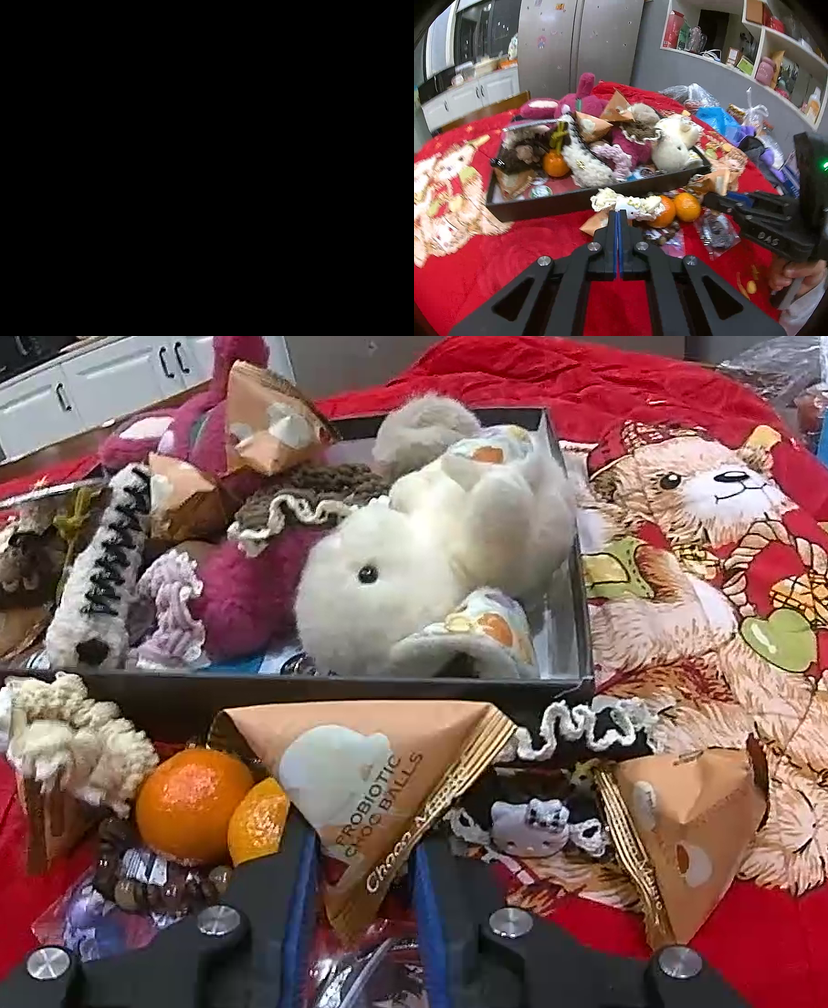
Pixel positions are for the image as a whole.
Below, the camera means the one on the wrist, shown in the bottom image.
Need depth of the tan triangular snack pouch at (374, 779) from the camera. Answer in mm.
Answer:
103
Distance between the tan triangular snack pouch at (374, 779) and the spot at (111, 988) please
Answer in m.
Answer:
0.059
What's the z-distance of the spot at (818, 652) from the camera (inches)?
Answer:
7.3
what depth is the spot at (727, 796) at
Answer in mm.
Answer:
111
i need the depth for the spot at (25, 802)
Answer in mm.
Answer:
139
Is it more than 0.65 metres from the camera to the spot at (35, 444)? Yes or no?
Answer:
Yes
